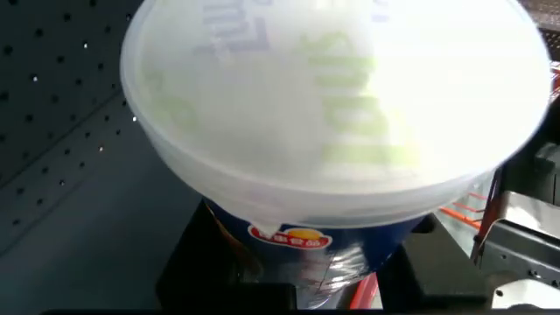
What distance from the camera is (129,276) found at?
0.252 meters

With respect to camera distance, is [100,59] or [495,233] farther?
[495,233]

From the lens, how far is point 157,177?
1.000 feet

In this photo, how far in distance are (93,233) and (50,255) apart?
3.7 centimetres

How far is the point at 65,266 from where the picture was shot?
25.3 cm

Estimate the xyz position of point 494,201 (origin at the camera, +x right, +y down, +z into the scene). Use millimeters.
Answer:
(327, 63, 443)

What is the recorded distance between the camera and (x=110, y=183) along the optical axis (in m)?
0.300

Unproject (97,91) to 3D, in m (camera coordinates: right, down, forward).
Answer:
(-0.180, -0.068, 0.288)

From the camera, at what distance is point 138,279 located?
0.252 m

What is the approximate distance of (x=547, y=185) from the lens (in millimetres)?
435

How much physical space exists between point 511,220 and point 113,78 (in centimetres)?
53.1

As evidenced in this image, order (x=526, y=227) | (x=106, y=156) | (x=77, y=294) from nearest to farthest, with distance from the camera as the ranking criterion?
(x=77, y=294), (x=106, y=156), (x=526, y=227)

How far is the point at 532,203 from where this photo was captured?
418 millimetres

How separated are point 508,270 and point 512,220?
69 mm

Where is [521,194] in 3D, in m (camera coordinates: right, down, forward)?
(0.353, 0.050, 0.427)

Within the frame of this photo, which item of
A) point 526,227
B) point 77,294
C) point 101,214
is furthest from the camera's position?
point 526,227

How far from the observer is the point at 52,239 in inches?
10.50

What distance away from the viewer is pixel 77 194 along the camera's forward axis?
0.292 m

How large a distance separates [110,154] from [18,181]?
0.080 metres

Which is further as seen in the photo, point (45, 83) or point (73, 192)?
point (73, 192)

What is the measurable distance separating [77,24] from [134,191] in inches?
6.08

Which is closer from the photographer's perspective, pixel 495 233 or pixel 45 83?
pixel 45 83

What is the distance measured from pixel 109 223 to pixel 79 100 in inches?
4.73
